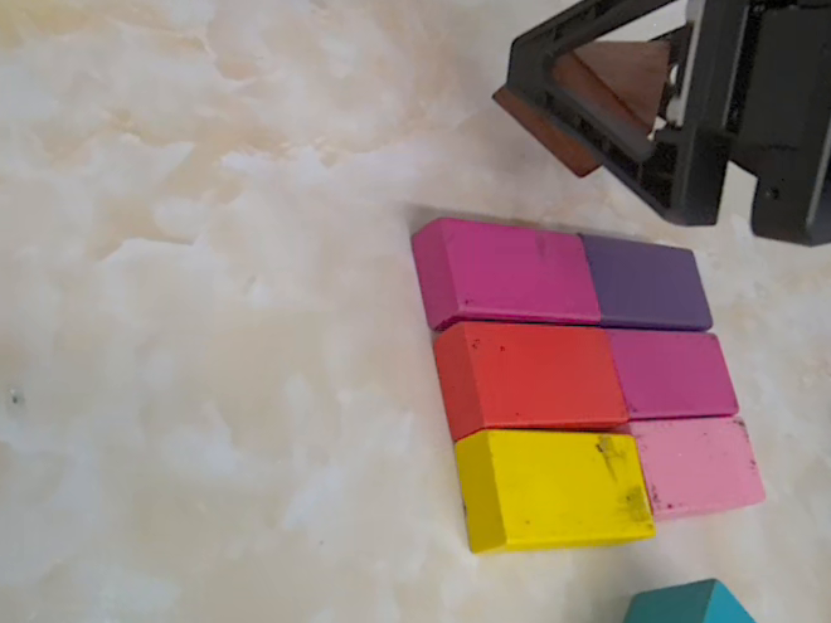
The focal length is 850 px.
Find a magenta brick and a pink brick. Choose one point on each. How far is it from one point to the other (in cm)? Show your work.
Magenta brick: at (505, 273), depth ≈ 25.2 cm
Pink brick: at (690, 451), depth ≈ 27.1 cm
Gap in the image plane ≈ 8.1 cm
Depth gap = 27.1 - 25.2 = 1.9 cm
Distance = √(gap in the image plane² + depth gap²) = √(8.1² + 1.9²) = 8.3 cm
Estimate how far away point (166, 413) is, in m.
0.199
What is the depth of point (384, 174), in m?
0.260
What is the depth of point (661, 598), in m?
0.249
